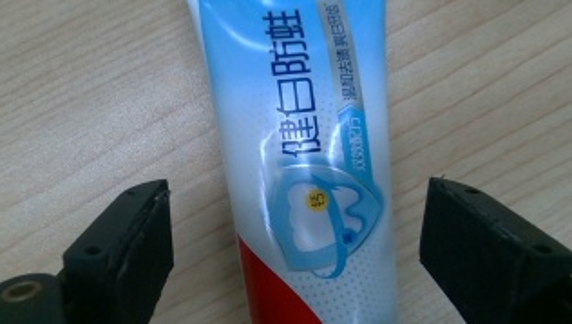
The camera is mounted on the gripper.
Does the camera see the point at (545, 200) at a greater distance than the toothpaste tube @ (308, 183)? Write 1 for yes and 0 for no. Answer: 1
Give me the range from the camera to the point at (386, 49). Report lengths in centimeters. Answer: 12.6 cm
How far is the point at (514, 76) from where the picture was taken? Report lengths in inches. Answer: 5.1 in
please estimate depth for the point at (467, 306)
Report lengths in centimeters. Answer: 8.3 cm
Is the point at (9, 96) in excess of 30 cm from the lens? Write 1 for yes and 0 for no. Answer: 0
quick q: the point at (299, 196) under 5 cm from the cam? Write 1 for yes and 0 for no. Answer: 0
